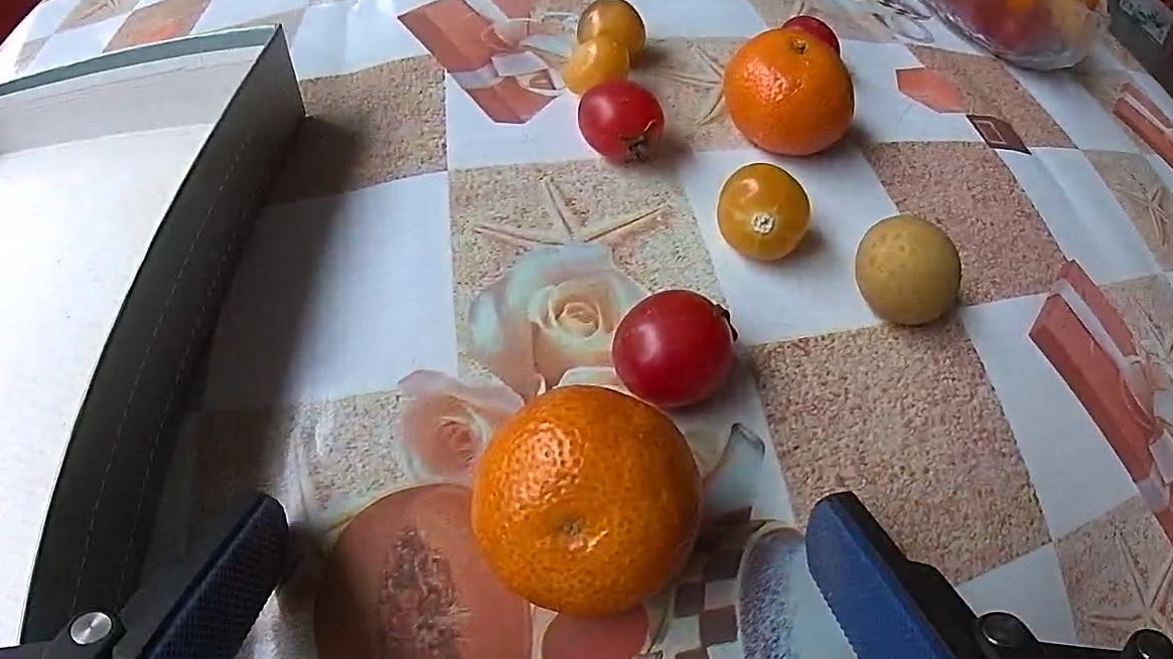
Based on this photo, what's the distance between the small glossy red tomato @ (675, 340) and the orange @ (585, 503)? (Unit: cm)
Approx. 4.0 cm
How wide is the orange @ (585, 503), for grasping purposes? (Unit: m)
Approx. 0.036 m
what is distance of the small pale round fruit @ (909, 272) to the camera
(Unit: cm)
Approx. 12.3 cm
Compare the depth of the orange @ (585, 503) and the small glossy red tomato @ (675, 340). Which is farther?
The small glossy red tomato
